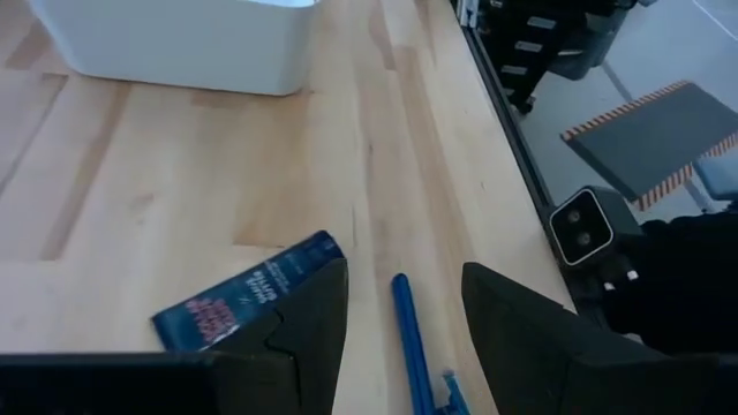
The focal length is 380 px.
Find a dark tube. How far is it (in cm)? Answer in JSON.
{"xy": [247, 292], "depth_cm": 19.7}
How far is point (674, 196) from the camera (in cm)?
172.3
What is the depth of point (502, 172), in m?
0.319
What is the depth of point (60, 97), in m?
0.264
